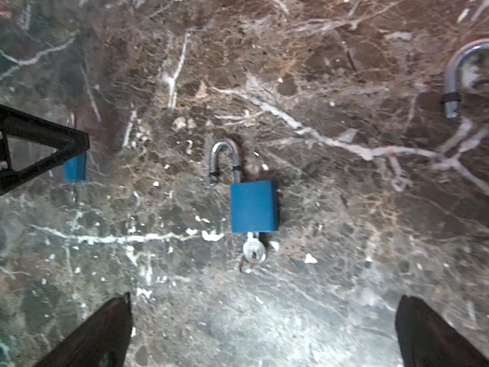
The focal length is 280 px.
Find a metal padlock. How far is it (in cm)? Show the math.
Pixel: (255, 210)
Edge pixels: (230, 205), (275, 184)
Apparent span = √((275 - 230)² + (205 - 184)²) = 50 px
Real span ≈ 3.8 cm
Distance = focal length · real span / apparent span = 280 · 3.8 / 50 = 21.3 cm
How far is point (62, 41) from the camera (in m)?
0.388
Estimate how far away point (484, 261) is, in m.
0.153
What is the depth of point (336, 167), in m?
0.195
